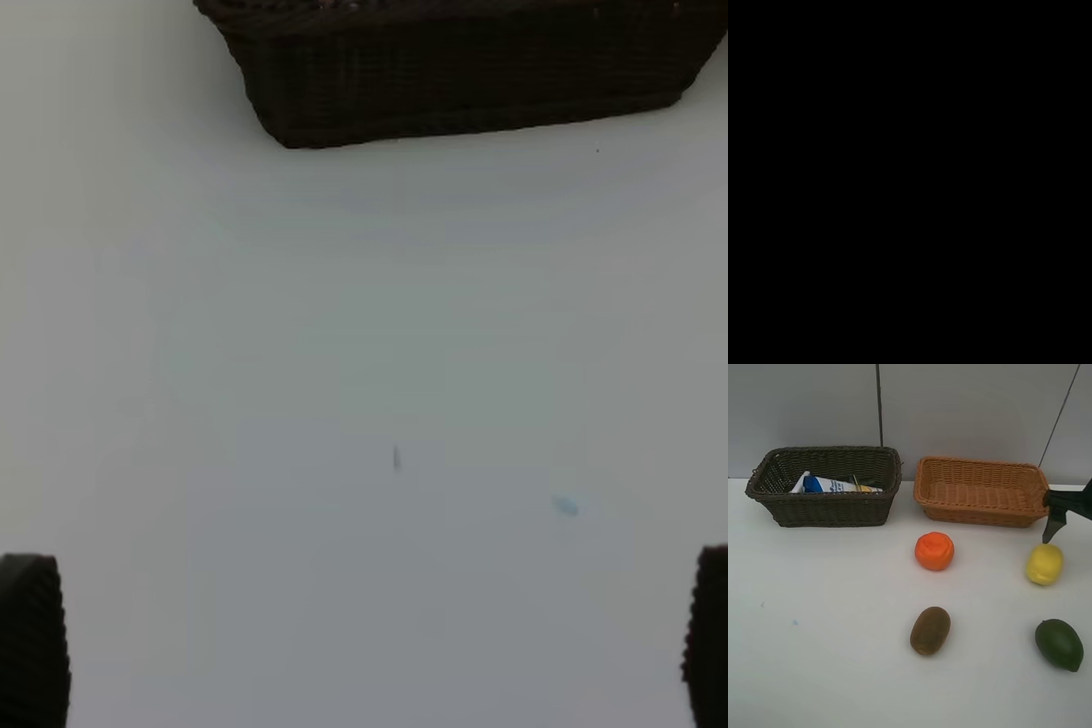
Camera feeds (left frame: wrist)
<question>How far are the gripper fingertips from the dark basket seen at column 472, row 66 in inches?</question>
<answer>16.6 inches.</answer>
